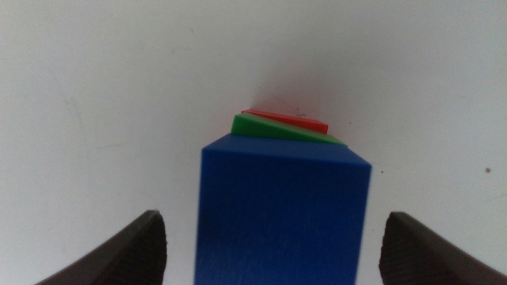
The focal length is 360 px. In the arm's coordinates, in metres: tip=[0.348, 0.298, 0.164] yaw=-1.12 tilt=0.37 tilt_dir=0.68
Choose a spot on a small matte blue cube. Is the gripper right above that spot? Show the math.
Small matte blue cube: pixel (283, 187)
Where the gripper would land: (272, 230)
Error right in the picture ≈ 0.004 m
Error up in the picture ≈ 0.016 m
Picture right, in the arm's axes = (cos(yaw), sin(yaw)) = (cos(-1.12), sin(-1.12)) = (0.436, -0.900)
Picture up, in the arm's axes = (-sin(yaw), cos(yaw)) = (0.900, 0.436)
Move = error right × picture right + error up × picture up = 0.004 × (0.436, -0.900) + 0.016 × (0.900, 0.436) = (0.016, 0.003) m
Target = tip + move = (0.348, 0.298) + (0.016, 0.003) = (0.364, 0.301) m
Distance to move = √(0.016² + 0.003²) = 0.016 m
Lined up (within 0.02 m)? 0.016 < 0.02, so yes
